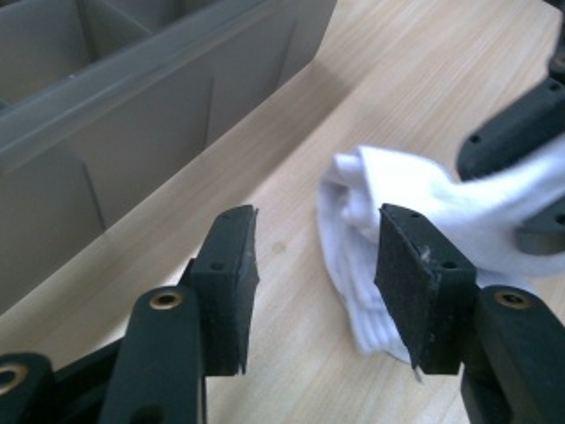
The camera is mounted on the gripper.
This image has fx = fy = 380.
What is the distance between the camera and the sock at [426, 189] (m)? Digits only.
0.119
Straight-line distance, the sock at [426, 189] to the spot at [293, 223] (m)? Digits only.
0.071
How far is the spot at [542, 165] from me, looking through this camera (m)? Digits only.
0.123
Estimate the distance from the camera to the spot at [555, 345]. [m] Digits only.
0.057
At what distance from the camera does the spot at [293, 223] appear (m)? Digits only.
0.177
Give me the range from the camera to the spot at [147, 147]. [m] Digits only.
0.138
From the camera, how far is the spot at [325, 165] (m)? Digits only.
0.200
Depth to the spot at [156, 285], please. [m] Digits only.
0.149
